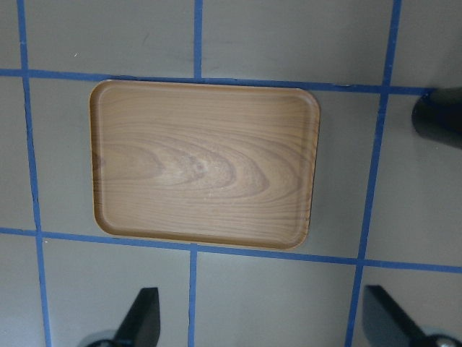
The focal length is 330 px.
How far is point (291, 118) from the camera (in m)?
0.439
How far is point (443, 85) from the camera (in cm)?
41.7
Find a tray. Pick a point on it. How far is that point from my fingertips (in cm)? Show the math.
Where the fingertips would meet: pixel (258, 294), depth ~ 16.0 cm
Tray: pixel (199, 163), depth ~ 46.5 cm
Ahead = object depth - fingertip depth = 46.5 - 16.0 = 30.5 cm
Right of the fingertips ~ -6.0 cm
Down from the fingertips ~ -7.2 cm
Total distance = sqrt(ahead**2 + right**2 + down**2) = sqrt(30.5**2 + (-6.0)**2 + (-7.2)**2) = 31.9 cm
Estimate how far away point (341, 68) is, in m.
0.423
